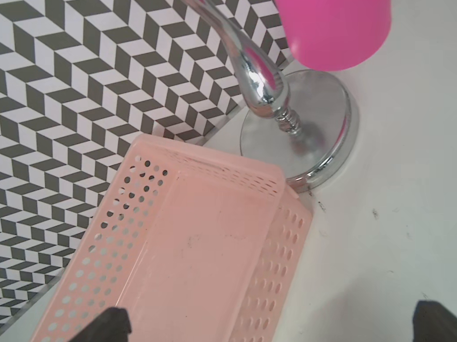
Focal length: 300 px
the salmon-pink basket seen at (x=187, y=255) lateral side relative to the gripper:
left
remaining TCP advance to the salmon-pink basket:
20.8 cm
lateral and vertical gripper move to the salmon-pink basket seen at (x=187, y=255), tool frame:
left 8.3 cm, down 18.9 cm
